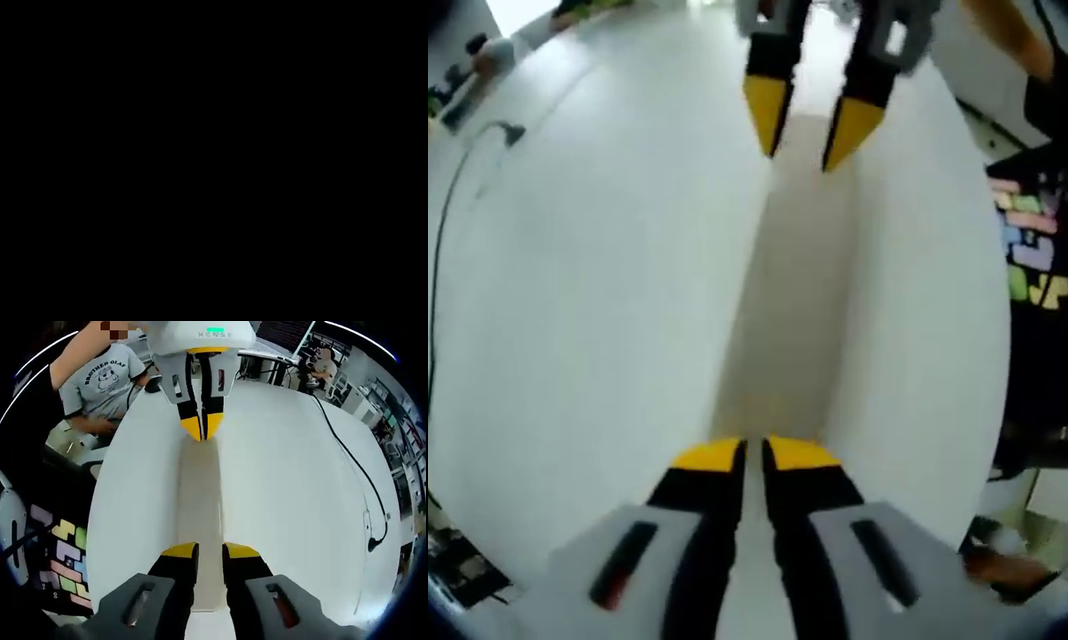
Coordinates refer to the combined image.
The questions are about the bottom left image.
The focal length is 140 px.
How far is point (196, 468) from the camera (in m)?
0.206
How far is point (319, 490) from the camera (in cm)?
19.7
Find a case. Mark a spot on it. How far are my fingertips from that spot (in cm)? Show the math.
Where the fingertips would meet: at (223, 536), depth ≈ 12.8 cm
Case: at (200, 520), depth ≈ 17.3 cm
Forward = object depth - fingertip depth = 17.3 - 12.8 = 4.5 cm
Right of the fingertips ≈ -2.7 cm
Down from the fingertips ≈ -0.3 cm
Total distance = √(forward² + right² + down²) = √(4.5² + (-2.7)² + (-0.3)²) = 5.3 cm
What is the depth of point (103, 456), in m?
0.310
